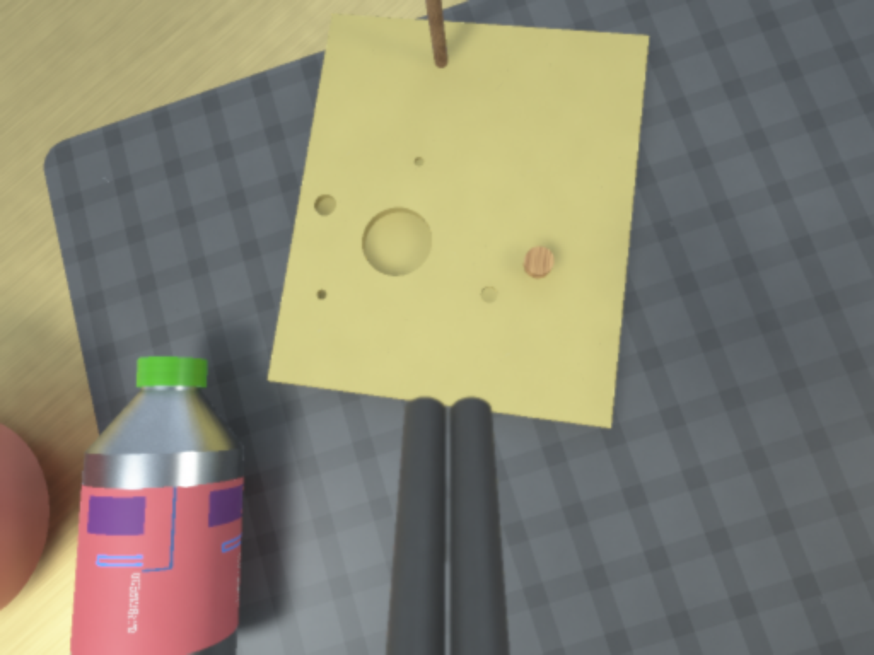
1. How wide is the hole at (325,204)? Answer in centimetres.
1.2 cm.
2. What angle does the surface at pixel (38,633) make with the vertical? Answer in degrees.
90°.
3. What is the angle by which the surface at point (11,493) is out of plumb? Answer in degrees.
6°.
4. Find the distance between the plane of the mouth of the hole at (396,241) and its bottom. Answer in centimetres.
0.8 cm.
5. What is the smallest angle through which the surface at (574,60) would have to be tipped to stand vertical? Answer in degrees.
90°.
